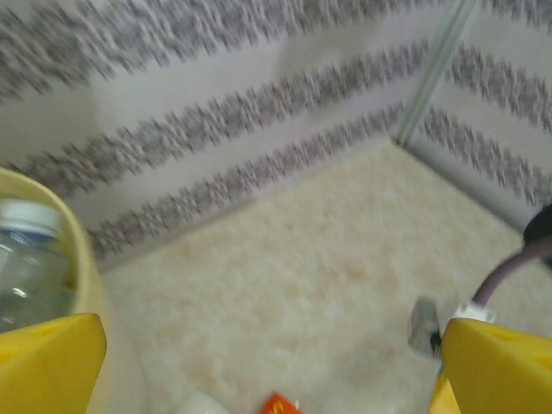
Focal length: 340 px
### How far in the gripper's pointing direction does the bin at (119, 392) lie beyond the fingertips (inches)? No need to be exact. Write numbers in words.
four inches

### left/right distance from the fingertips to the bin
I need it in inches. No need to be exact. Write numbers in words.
five inches to the left

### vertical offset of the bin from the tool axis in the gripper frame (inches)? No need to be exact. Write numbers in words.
seven inches down

